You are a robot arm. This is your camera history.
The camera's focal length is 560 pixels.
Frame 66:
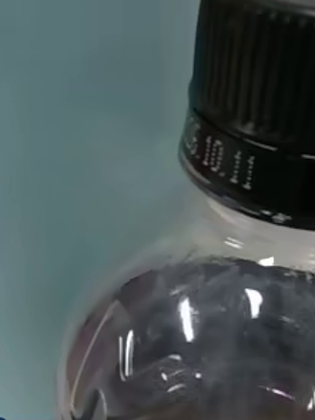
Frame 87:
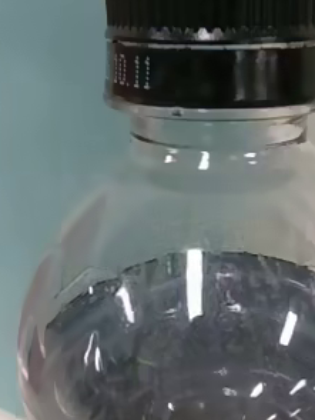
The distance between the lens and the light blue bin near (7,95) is 16.0 cm.
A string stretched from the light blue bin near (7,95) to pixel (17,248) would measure 5.1 cm.
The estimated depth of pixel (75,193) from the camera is 17.4 cm.
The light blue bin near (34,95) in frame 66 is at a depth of 15.6 cm.
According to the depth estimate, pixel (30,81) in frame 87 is 15.8 cm from the camera.
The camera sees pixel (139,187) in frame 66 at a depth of 18.5 cm.
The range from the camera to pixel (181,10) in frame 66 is 16.9 cm.
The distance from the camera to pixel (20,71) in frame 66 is 15.2 cm.
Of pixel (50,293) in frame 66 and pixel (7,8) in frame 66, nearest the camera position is pixel (7,8) in frame 66.
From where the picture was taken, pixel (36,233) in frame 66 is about 17.9 cm away.
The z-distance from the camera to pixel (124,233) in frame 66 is 19.1 cm.
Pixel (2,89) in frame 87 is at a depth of 16.0 cm.
